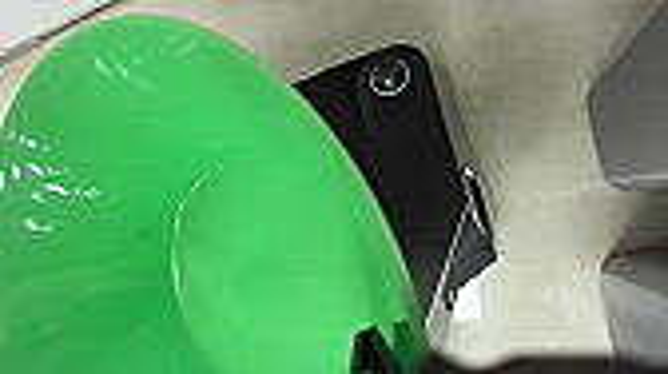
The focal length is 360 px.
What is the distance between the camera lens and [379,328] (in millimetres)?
150

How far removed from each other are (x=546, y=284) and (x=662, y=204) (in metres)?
0.227

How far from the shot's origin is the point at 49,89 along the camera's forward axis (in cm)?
16.7

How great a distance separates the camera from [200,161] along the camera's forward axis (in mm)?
180

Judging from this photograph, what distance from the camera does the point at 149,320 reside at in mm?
180

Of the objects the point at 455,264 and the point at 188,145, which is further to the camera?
the point at 455,264

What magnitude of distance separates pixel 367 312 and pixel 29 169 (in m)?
0.174

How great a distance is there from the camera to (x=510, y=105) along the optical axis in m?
0.699

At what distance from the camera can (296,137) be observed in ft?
0.502

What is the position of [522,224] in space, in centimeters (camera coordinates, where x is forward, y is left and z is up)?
(67.4, -35.6, -7.1)

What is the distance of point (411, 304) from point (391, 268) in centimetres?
1.5

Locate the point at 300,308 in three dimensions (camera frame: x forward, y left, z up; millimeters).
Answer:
(166, 15, -56)

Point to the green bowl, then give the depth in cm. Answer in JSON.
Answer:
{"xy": [188, 216], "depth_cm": 18.3}

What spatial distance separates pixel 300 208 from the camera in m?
0.166

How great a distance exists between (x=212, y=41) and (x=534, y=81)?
28.14 inches

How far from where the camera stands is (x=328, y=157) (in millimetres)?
135

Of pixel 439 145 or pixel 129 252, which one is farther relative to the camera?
pixel 439 145

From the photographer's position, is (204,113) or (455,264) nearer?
(204,113)
